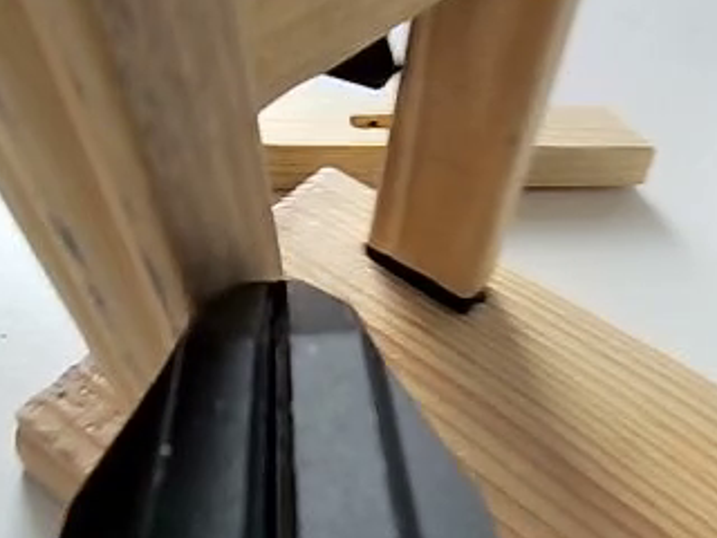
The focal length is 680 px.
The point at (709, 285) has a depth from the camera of 26.8 cm.
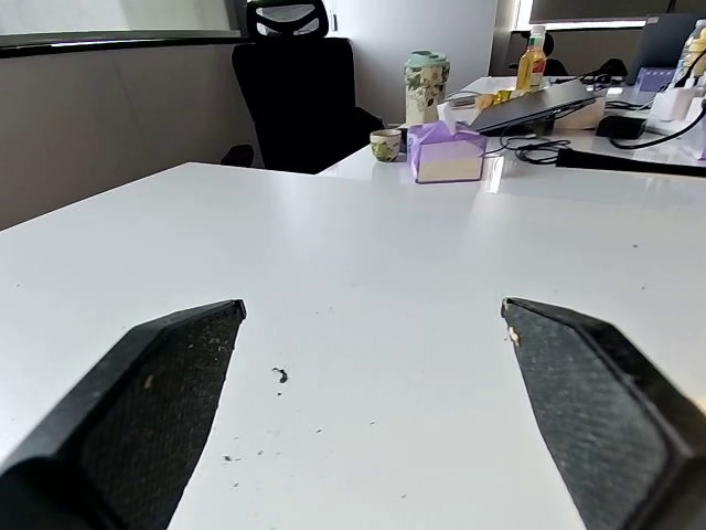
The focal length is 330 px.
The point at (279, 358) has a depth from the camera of 22.4 cm.
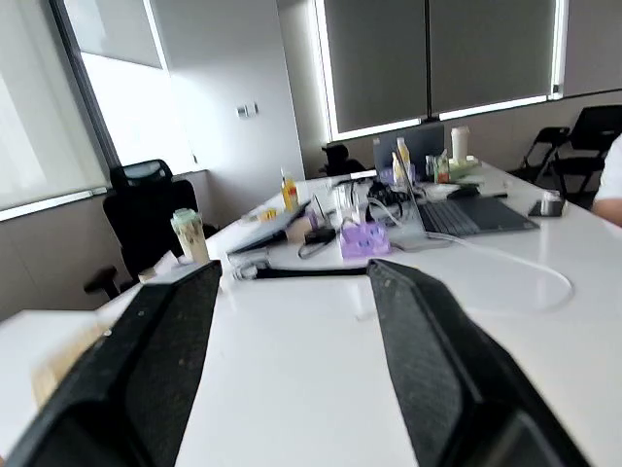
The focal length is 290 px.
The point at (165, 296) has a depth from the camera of 7.1 cm.
